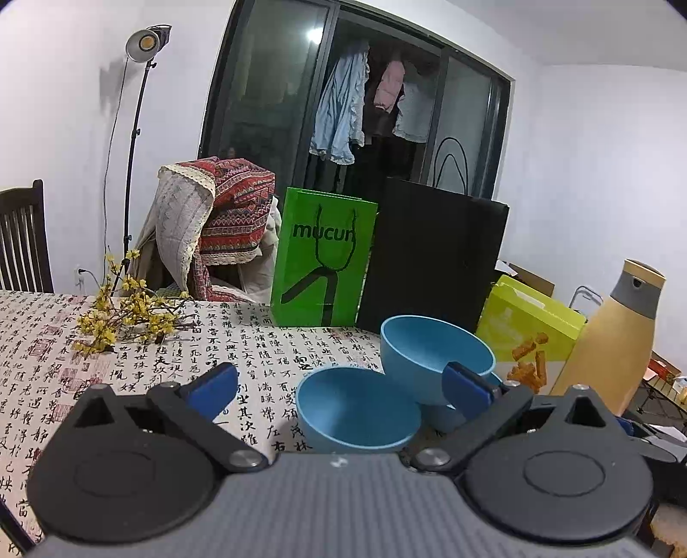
From where the picture was taken, the spot at pixel (x=250, y=401) is about 41.7 cm away.
From where the picture was taken, the spot at pixel (x=384, y=416) is about 39.7 cm away.
From where the picture was taken, the spot at pixel (x=542, y=286) is about 238.7 cm away.
From where the picture was taken, the spot at pixel (x=597, y=316) is about 36.9 cm away.
From where the picture was taken, the spot at pixel (x=430, y=265) is about 62.6 cm away.
From where the picture was taken, the spot at pixel (x=420, y=101) is about 263.9 cm away.
Looking through the camera, the spot at pixel (x=549, y=138) is about 224.0 cm away.
The segment joining the spot at pixel (x=420, y=101) and the spot at pixel (x=384, y=416) has a length of 304.2 cm.
